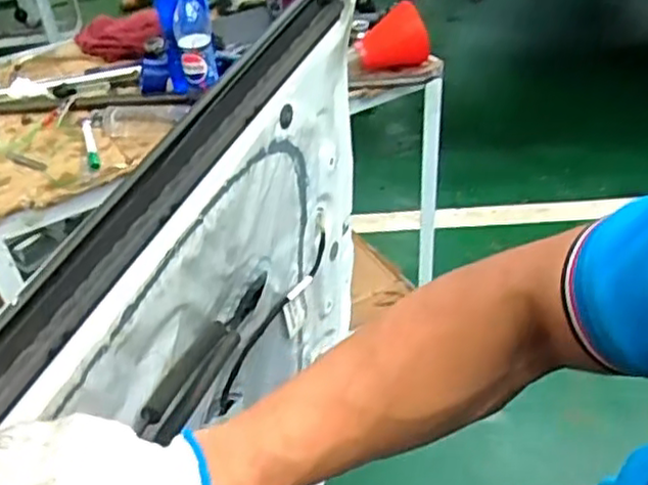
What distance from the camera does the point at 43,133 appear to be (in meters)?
1.30

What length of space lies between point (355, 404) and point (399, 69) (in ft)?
3.52

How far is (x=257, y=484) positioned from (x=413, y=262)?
194.2 centimetres

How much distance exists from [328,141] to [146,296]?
0.30m

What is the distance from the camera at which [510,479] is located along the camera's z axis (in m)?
1.51

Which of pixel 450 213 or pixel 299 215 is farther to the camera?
pixel 450 213

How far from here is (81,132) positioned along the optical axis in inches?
51.88

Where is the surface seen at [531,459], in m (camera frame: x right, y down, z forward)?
(0.442, 0.462, 1.509)

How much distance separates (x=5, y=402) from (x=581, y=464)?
1.35 meters

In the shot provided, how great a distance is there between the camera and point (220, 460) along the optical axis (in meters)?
0.39

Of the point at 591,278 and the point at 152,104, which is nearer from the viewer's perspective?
the point at 591,278

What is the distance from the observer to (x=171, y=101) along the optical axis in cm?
131.4

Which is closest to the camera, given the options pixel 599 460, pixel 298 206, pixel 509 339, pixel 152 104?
pixel 509 339

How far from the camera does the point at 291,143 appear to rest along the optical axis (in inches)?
26.57

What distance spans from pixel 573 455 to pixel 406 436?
1.24 metres

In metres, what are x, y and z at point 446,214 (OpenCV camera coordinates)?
(0.393, -0.090, 2.315)

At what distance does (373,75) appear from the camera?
137.8 cm

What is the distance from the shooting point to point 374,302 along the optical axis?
1.90 m

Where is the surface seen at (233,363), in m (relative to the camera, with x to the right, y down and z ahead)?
(-0.090, 0.120, 0.707)

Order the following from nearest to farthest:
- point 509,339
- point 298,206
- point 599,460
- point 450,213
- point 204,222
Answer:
point 509,339
point 204,222
point 298,206
point 599,460
point 450,213

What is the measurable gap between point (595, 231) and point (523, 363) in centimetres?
9.1

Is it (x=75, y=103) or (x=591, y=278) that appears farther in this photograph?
(x=75, y=103)

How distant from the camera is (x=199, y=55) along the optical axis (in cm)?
123.9
